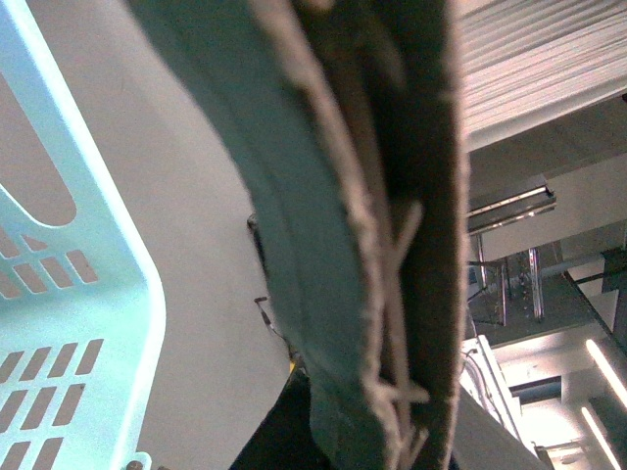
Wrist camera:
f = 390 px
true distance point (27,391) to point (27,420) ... 0.017 metres
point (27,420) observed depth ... 0.222 metres
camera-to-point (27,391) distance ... 0.229 metres
